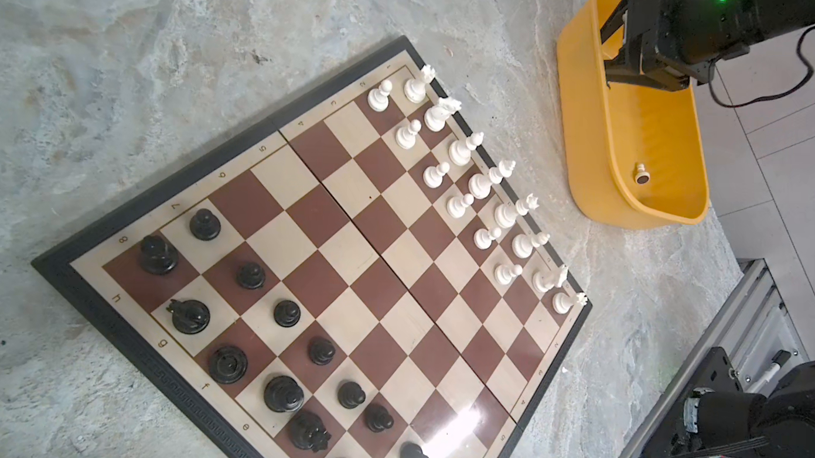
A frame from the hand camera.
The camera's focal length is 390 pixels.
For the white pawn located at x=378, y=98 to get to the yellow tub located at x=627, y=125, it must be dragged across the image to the right.
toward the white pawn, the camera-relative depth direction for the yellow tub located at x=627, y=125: closer
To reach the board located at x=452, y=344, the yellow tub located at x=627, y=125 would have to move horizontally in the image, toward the left.
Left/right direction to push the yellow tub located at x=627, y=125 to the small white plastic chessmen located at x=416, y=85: left.
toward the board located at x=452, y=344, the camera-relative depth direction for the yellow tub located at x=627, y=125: closer
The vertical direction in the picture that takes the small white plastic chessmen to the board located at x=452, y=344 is down.
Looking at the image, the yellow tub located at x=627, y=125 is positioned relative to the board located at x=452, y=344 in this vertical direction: up.
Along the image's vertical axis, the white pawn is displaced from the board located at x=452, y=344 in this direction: up.
